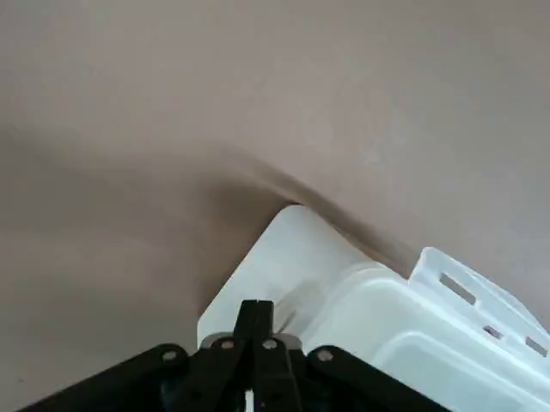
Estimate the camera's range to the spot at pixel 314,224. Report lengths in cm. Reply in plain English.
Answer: The spot at pixel 314,224 sits 21.4 centimetres from the camera.
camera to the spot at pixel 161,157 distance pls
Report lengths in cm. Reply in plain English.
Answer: The spot at pixel 161,157 appears at a camera distance of 21.1 centimetres.
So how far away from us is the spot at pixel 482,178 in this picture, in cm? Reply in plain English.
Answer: Along the camera's viewing axis, the spot at pixel 482,178 is 29.2 centimetres out.
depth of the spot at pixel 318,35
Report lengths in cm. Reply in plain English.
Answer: Seen from the camera, the spot at pixel 318,35 lies at a depth of 21.0 centimetres.
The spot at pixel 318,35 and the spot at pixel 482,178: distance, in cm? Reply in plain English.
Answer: Measured in 3D, the distance from the spot at pixel 318,35 to the spot at pixel 482,178 is 19.5 centimetres.
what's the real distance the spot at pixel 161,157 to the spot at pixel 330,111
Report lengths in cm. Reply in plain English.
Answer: The spot at pixel 161,157 and the spot at pixel 330,111 are 11.8 centimetres apart.
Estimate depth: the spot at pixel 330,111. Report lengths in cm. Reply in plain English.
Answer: The estimated depth of the spot at pixel 330,111 from the camera is 23.1 centimetres.
